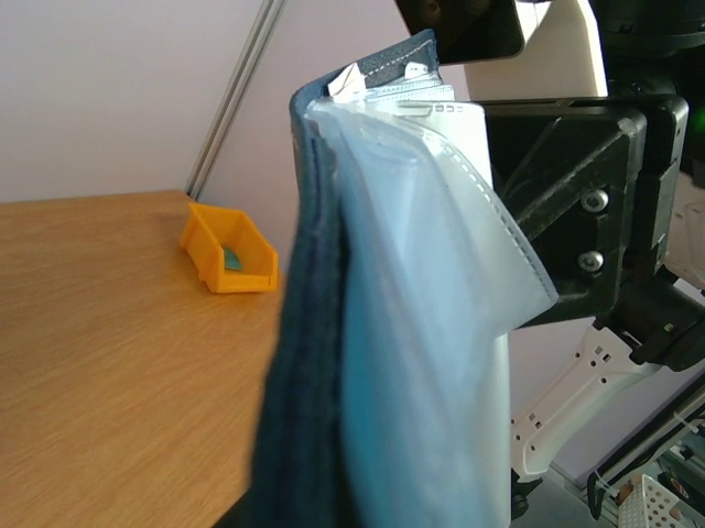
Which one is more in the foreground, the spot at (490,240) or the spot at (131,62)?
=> spot at (490,240)
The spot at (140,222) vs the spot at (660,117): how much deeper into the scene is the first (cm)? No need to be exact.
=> 64
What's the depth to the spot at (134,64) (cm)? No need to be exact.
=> 68
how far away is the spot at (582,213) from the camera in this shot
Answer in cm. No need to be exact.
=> 13
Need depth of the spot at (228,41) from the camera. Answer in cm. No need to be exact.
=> 80
